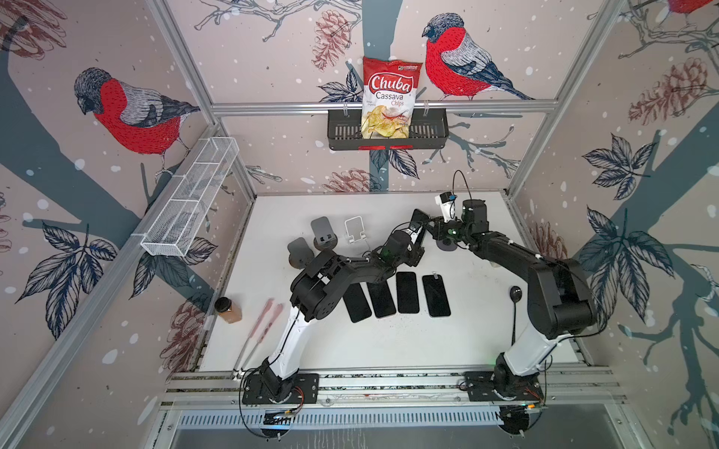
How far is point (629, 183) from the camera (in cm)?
69.3
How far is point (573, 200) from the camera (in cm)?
88.9
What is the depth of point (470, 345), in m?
0.82
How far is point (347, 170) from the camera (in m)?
1.19
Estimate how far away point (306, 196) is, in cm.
125.9
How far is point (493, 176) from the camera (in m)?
1.21
